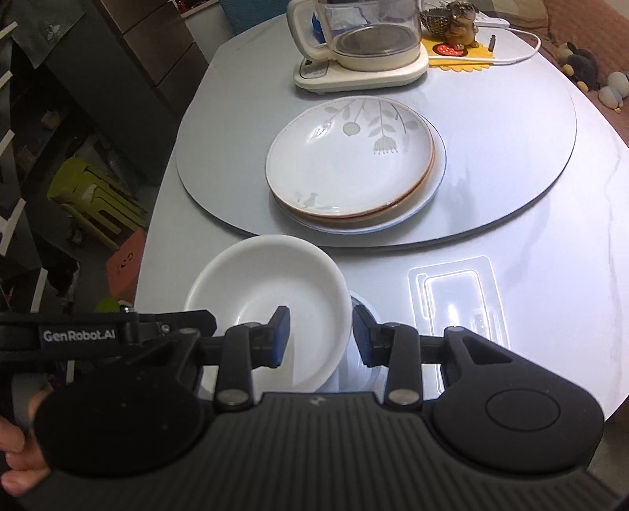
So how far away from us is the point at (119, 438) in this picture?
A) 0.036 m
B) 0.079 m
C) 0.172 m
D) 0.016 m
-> A
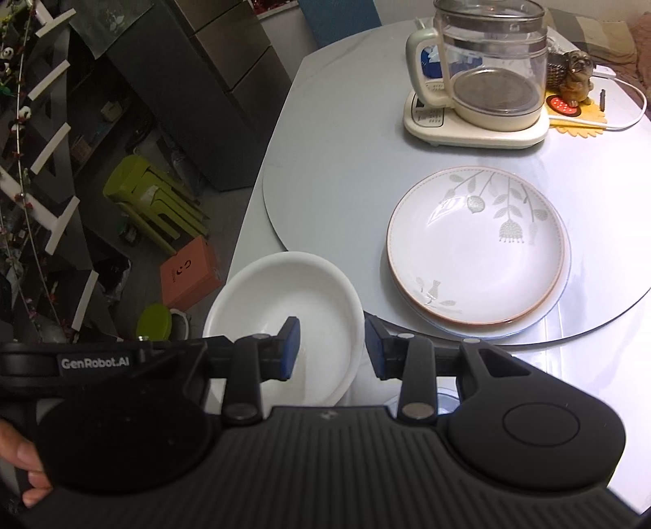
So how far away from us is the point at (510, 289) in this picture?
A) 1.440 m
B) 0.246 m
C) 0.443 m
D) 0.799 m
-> B
